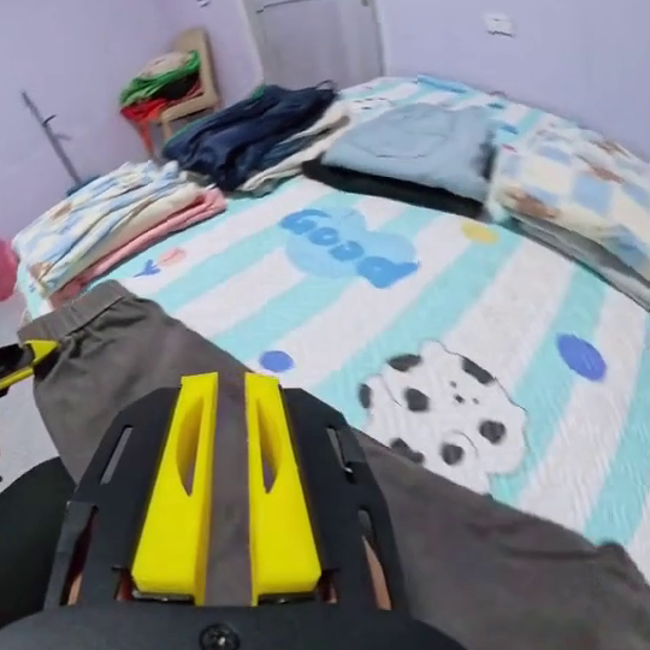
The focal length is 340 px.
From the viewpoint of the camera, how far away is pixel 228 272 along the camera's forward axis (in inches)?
19.05

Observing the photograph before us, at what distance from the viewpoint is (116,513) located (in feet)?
0.181

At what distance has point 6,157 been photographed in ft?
4.724

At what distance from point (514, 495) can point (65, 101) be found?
2.755 metres

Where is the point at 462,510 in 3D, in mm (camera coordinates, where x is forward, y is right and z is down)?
(247, 122, 144)

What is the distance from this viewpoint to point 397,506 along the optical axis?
25.3 centimetres

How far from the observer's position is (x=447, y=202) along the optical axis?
0.548 meters

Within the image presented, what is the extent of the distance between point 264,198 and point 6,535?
2.139 ft

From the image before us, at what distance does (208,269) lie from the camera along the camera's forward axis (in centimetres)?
49.3

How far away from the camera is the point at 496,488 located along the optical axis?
0.269 meters

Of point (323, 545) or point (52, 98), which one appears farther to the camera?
point (52, 98)

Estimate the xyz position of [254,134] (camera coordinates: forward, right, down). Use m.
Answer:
(0.626, -0.119, -0.386)

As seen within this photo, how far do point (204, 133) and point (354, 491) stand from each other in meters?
0.827

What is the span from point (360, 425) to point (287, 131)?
2.032ft

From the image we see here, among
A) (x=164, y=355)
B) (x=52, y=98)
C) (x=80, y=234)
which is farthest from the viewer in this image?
(x=52, y=98)

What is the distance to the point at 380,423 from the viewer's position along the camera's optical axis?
1.046 feet

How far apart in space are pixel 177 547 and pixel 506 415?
34.2cm

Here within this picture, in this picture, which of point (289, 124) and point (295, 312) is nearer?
point (295, 312)

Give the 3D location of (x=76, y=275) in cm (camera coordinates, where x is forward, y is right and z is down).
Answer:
(48.1, -42.0, -10.4)

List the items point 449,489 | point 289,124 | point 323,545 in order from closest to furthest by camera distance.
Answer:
point 323,545 → point 449,489 → point 289,124

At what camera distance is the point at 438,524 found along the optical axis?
241 mm

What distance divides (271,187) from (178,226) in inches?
7.75

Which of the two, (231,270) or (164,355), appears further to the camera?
(231,270)
